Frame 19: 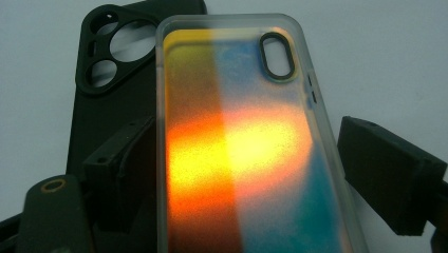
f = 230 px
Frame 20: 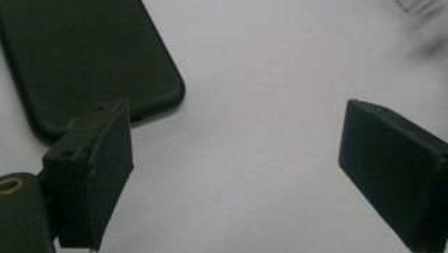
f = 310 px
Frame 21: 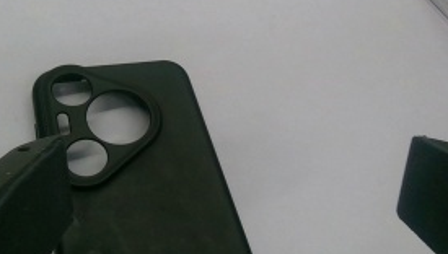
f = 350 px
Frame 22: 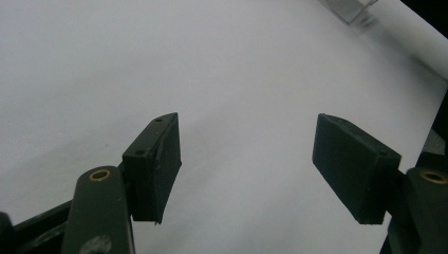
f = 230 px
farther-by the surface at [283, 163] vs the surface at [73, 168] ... 0.051 meters
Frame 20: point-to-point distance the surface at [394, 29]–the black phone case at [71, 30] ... 0.290 meters
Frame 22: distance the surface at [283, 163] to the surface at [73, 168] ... 0.147 meters
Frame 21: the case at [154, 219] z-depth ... 0.143 meters
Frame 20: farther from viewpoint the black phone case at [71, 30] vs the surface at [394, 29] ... the surface at [394, 29]
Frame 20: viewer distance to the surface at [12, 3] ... 0.140 meters
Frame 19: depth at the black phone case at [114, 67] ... 0.130 meters
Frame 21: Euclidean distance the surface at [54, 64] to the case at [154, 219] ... 0.098 meters
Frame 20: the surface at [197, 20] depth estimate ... 0.200 meters
